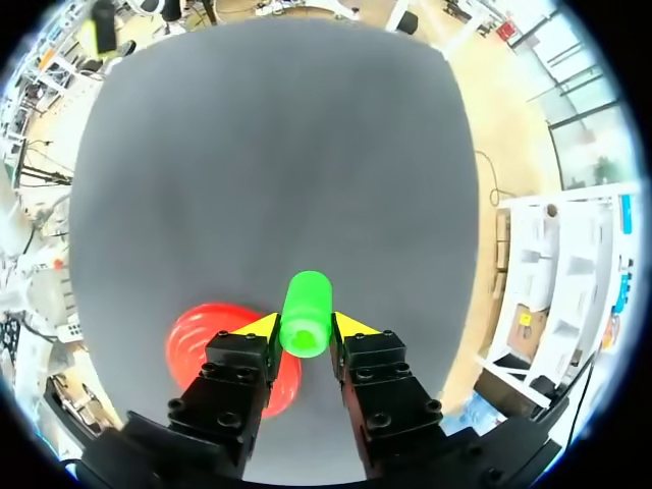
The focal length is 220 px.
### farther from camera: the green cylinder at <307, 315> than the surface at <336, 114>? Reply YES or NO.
NO

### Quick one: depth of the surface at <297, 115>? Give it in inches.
8.6in

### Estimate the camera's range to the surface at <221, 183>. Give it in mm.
217mm

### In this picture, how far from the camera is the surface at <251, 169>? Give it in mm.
219mm

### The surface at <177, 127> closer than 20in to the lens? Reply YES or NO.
YES

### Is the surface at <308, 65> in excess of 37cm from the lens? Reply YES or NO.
NO

